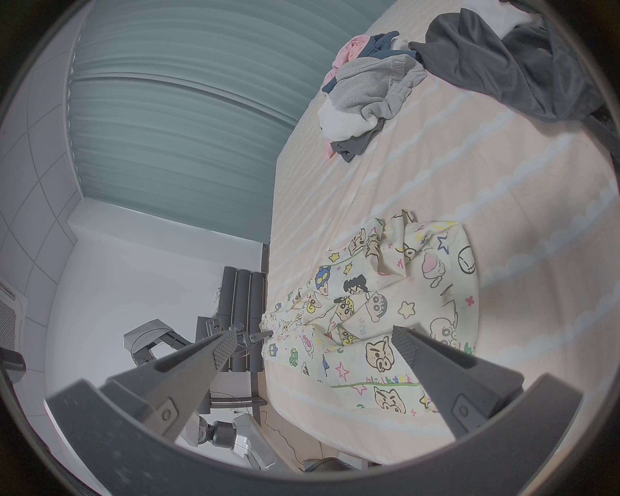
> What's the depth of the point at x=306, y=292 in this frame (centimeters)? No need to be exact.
36 cm
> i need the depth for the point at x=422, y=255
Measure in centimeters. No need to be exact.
18 cm
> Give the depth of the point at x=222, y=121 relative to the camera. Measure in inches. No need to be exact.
42 in
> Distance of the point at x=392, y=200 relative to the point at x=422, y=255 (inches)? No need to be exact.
4 in
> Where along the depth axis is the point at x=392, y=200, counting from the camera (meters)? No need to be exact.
0.24 m
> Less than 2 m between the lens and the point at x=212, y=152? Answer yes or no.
Yes
